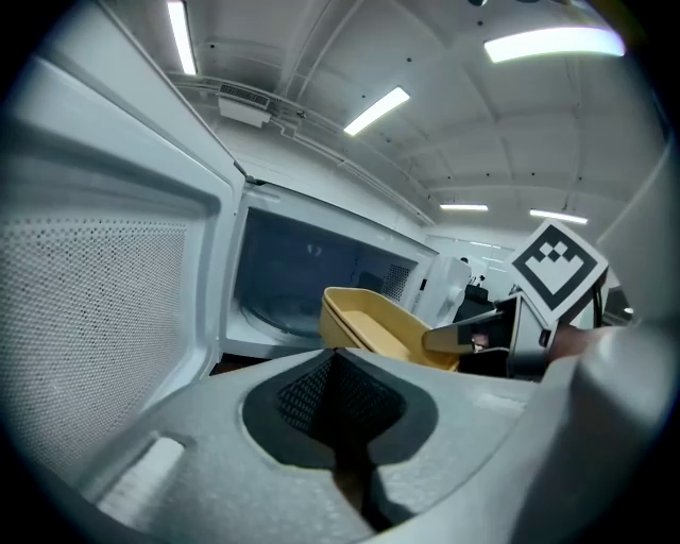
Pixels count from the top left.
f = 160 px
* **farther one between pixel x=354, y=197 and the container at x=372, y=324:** Pixel x=354, y=197
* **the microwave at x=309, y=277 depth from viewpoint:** 47.8 cm
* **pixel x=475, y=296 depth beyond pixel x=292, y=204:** 133.5 cm
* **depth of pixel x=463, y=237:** 412.9 cm
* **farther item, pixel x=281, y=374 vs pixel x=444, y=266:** Pixel x=444, y=266
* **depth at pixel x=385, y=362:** 8.4 cm
